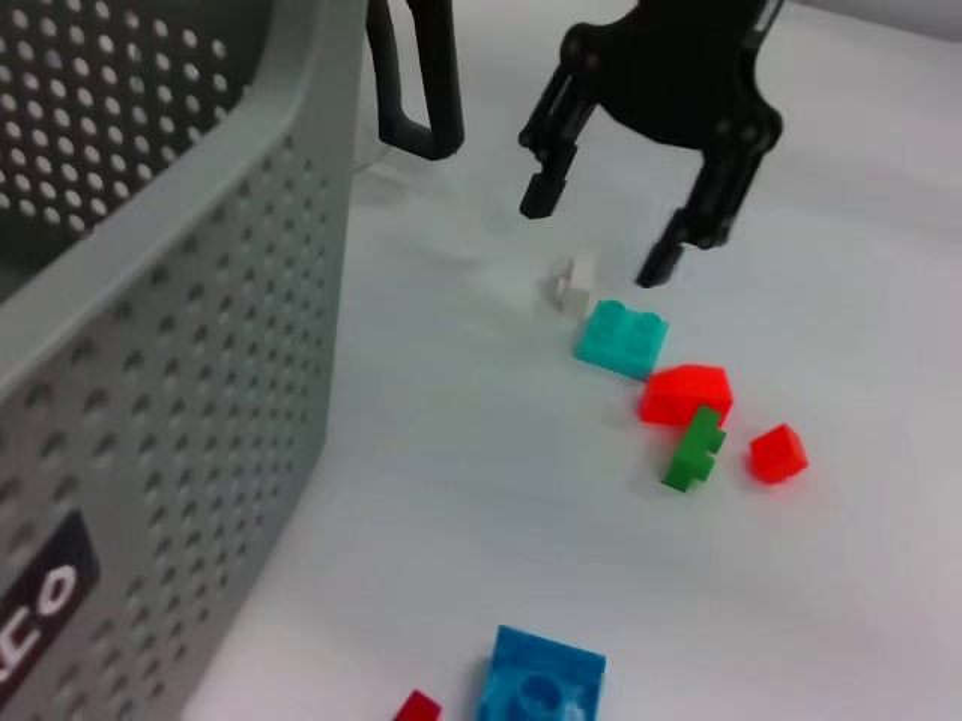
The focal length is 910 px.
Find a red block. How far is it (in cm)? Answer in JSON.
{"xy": [779, 458], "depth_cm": 32.3}
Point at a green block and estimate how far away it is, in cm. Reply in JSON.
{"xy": [693, 461], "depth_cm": 31.4}
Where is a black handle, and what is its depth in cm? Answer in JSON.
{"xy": [439, 141], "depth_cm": 41.4}
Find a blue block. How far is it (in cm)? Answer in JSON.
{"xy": [543, 679], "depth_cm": 25.2}
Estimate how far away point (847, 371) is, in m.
0.38
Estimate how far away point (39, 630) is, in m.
0.15
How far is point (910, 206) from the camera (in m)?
0.49
